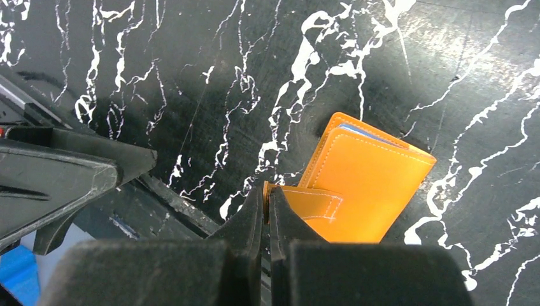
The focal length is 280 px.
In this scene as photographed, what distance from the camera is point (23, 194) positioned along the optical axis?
0.453 ft

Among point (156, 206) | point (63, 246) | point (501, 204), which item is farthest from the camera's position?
point (63, 246)

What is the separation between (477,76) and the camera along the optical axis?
0.170m

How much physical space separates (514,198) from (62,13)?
0.424m

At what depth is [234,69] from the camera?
0.228m

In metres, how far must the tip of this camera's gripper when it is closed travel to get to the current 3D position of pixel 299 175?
0.090

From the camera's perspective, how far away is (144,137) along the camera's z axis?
287 millimetres

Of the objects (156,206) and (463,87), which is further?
(156,206)

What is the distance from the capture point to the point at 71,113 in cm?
31.8

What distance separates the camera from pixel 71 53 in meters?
0.290

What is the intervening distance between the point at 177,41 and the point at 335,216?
19.5 cm

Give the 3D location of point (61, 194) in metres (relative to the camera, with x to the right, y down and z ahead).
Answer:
(-0.107, 0.020, 0.140)

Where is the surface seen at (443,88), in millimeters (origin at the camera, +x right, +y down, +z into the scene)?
(113, -44, 178)

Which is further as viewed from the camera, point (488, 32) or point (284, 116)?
point (284, 116)

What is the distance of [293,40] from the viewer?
204 millimetres

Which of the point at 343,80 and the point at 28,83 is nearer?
the point at 343,80

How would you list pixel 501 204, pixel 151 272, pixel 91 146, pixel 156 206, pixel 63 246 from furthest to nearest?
pixel 63 246, pixel 156 206, pixel 91 146, pixel 501 204, pixel 151 272

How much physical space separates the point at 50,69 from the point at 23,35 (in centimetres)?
4.7

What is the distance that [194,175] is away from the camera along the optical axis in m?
0.277

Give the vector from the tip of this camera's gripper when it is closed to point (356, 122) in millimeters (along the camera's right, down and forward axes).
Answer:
(64, -43, 49)

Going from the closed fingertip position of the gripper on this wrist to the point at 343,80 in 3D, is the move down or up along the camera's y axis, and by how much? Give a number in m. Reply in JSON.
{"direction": "up", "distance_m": 0.074}

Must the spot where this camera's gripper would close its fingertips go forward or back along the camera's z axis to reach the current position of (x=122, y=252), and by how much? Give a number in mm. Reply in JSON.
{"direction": "back", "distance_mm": 117}

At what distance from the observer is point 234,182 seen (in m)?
0.262

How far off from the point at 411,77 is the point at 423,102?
0.061 ft

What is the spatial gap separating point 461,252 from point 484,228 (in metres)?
0.025

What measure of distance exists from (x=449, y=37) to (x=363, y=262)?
0.191m

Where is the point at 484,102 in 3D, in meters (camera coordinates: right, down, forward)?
(0.135, -0.034, 0.172)
